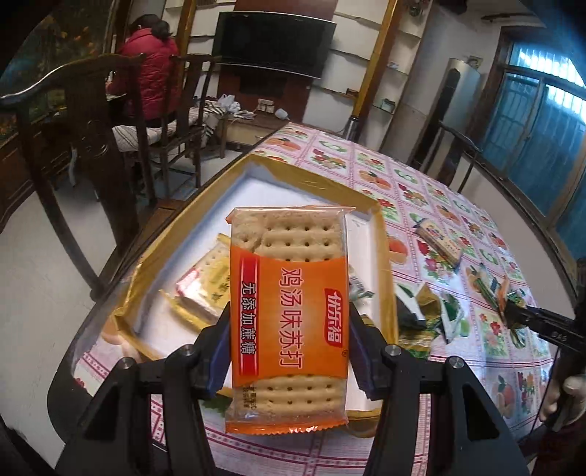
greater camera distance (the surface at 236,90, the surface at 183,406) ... the surface at 236,90
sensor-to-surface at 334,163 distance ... 51 centimeters
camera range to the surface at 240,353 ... 9 centimeters
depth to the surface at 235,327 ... 9 centimeters
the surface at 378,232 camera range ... 30 centimeters
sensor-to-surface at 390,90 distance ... 168 centimeters
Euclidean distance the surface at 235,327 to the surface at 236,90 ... 268 centimeters
